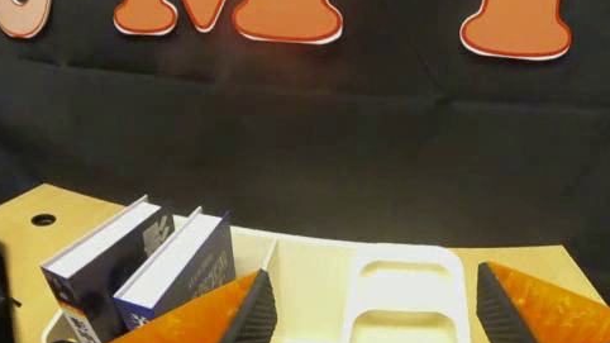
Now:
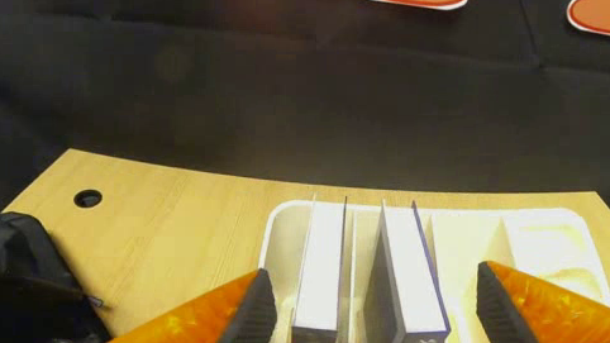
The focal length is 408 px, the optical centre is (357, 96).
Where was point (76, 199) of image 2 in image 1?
[33, 219]
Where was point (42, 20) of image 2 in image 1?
[21, 66]
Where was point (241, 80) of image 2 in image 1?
[162, 121]
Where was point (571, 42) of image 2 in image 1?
[477, 70]
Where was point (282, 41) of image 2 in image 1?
[189, 83]
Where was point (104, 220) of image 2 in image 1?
[52, 238]
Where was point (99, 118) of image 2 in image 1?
[63, 154]
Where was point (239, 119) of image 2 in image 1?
[166, 159]
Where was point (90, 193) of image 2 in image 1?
[46, 216]
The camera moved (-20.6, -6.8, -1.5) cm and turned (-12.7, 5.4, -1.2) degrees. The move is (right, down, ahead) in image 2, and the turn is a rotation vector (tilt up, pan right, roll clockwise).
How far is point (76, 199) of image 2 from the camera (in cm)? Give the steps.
Match in image 1: (33, 219)
Lens distortion: too large to triangulate
Depth ≈ 57.2 cm
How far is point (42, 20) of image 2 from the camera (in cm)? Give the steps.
Match in image 1: (21, 66)
Lens distortion: too large to triangulate
Depth ≈ 54.3 cm
